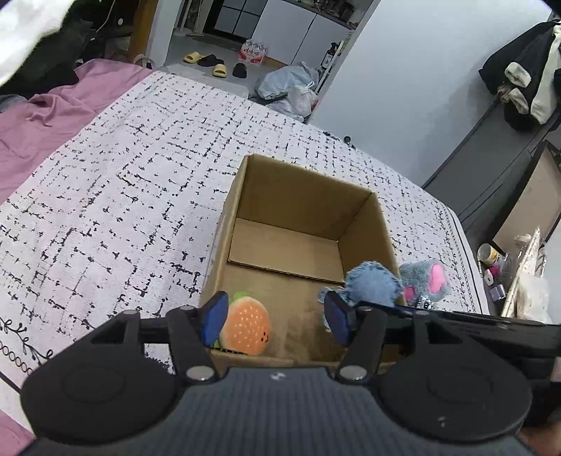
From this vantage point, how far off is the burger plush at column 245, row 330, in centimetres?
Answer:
19.7 centimetres
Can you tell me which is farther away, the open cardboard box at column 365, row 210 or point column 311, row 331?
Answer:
the open cardboard box at column 365, row 210
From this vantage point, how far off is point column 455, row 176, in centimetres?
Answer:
127.3 centimetres
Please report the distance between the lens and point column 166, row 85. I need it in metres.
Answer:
0.470 metres
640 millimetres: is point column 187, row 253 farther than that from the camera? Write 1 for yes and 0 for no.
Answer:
0
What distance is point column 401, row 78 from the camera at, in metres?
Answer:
1.119 metres
